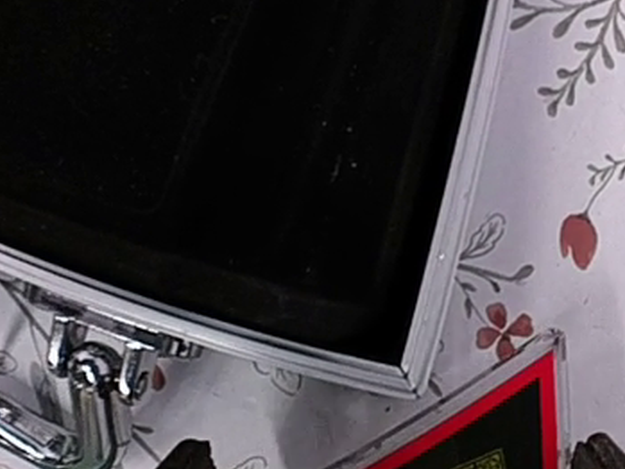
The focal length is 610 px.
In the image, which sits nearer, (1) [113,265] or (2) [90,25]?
(1) [113,265]

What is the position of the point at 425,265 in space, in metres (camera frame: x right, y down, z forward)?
(0.018, 0.005, 0.094)

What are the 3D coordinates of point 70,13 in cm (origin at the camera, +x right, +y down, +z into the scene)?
(-6.4, -5.5, 14.2)

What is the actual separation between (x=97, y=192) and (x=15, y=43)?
50mm

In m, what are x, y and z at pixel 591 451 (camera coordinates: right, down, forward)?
(0.043, 0.036, 0.086)

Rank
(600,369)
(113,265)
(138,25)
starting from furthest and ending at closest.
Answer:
(138,25), (600,369), (113,265)

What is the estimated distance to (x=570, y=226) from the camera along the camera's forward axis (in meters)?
0.124

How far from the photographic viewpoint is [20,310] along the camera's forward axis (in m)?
0.134

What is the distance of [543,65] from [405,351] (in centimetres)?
8.1

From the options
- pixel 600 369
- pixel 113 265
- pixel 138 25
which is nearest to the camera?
pixel 113 265

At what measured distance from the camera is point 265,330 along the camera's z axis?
0.094 metres

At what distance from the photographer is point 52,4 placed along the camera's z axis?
143mm

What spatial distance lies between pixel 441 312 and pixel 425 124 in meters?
0.035

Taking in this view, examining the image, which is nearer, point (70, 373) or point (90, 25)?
point (70, 373)

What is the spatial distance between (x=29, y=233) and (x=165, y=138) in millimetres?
43

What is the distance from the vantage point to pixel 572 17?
13.4cm

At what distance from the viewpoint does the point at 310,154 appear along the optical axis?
0.422 feet

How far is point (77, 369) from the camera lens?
10.2 cm

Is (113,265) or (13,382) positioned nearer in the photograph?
(113,265)

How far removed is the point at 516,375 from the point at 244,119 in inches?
2.82

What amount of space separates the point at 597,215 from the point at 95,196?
111 millimetres

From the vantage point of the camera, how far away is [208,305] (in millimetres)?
94

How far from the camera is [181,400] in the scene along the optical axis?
0.126 m
